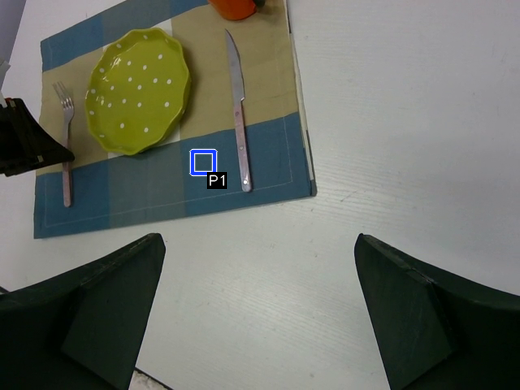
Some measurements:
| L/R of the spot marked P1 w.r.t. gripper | left |
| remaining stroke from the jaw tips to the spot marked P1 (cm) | 23 |
